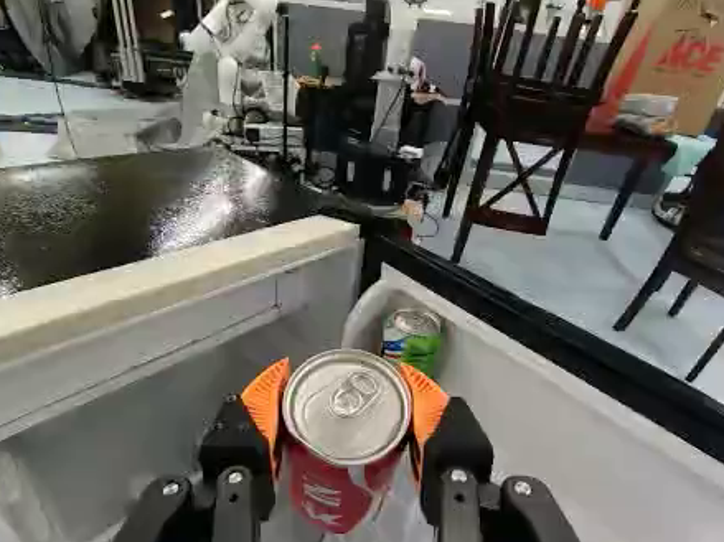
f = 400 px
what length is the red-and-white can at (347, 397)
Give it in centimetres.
My estimate is 9.0 cm.
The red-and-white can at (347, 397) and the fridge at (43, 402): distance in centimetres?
It's about 32.4 cm.
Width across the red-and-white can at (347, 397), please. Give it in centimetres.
About 4.6 cm across.
